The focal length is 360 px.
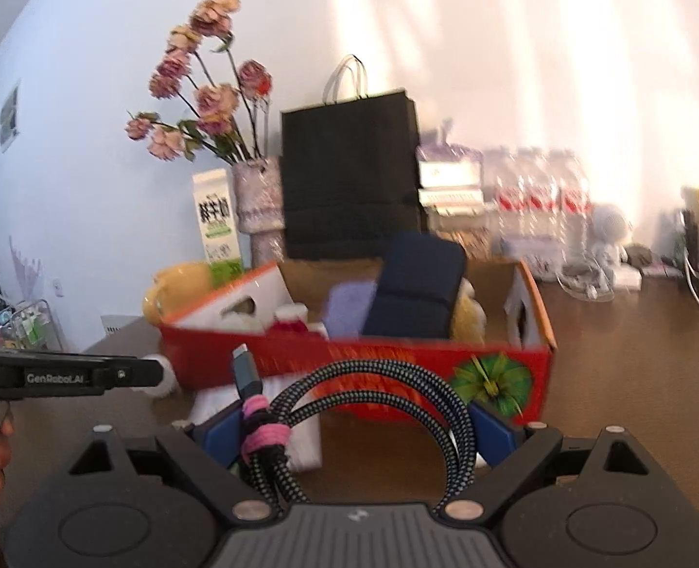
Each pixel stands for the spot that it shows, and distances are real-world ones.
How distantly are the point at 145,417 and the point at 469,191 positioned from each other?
528mm

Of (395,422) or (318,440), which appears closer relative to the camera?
(318,440)

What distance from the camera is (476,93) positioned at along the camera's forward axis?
604 mm

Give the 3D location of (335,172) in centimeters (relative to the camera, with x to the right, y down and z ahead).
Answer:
(-2.6, -20.1, 63.2)

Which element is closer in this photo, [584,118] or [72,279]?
[584,118]

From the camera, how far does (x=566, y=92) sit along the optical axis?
0.540 meters

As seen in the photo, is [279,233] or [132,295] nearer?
[279,233]

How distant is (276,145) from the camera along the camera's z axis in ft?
2.464

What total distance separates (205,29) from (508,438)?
0.632m

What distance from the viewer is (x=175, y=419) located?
27.6cm

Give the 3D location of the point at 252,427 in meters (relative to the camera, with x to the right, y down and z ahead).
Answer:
(-0.032, 0.046, 0.109)

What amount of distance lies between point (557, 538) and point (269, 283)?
46.2 cm

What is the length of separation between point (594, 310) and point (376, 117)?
1.501 ft

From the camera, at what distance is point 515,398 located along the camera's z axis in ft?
0.676

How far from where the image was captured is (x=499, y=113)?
60.1cm

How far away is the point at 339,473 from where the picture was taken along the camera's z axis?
0.207 metres

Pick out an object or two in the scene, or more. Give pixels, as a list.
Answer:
- braided cable coil (358, 406)

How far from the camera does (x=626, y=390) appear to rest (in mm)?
234
